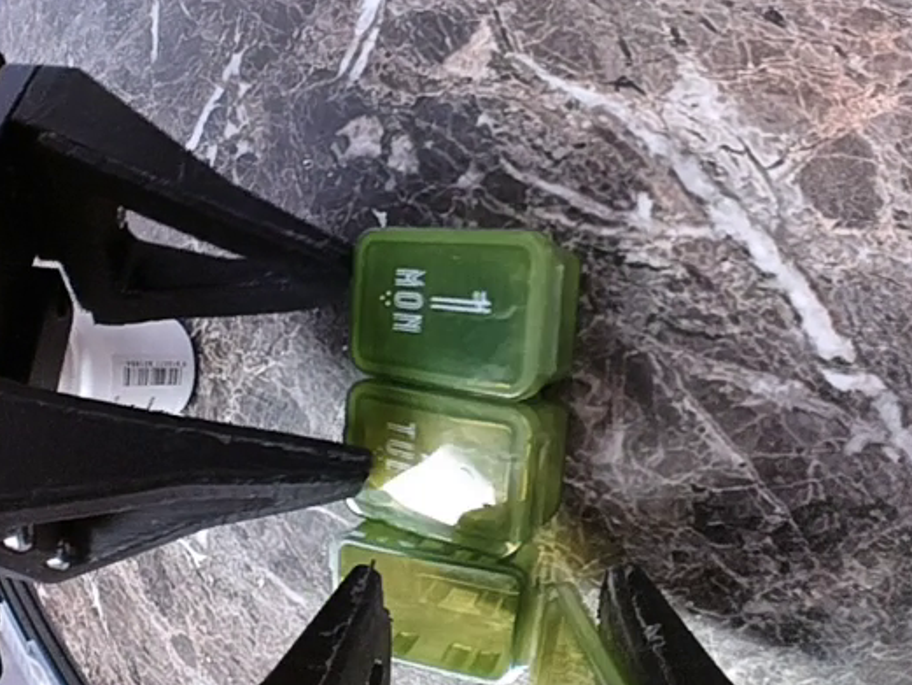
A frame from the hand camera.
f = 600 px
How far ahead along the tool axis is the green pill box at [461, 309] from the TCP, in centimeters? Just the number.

2.9

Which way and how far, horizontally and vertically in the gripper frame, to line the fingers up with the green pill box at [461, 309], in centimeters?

left by 0.6, up by 4.0

